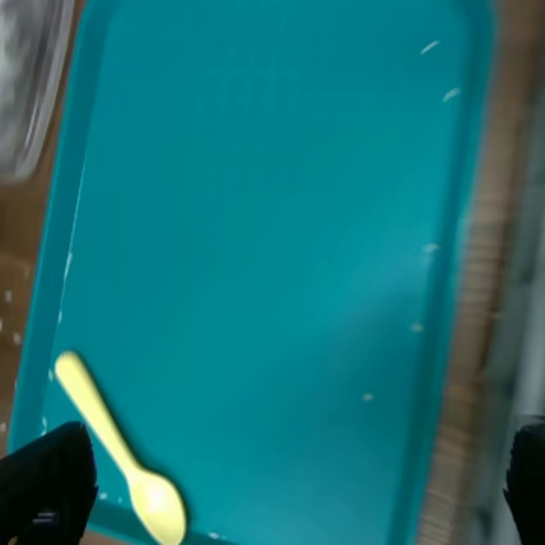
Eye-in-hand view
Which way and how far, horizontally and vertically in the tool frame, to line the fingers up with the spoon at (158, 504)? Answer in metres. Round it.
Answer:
You'd move 0.10 meters to the left and 0.21 meters down.
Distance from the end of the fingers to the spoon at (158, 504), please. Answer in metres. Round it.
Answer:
Looks like 0.29 meters.
